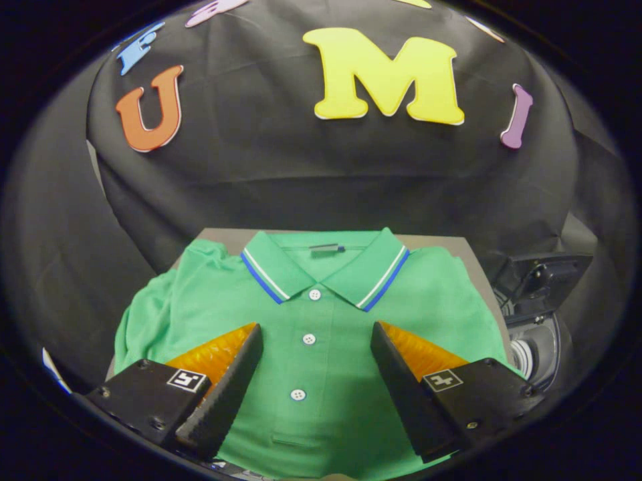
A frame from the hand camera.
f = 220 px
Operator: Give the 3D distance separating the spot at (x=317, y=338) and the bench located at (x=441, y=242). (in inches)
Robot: 7.7
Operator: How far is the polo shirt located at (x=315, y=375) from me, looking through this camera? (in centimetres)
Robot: 11.1
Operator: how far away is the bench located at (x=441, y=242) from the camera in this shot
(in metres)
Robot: 0.235
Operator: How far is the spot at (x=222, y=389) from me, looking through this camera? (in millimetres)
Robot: 61
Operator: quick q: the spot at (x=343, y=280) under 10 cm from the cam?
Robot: no
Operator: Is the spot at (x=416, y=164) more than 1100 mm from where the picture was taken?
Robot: no
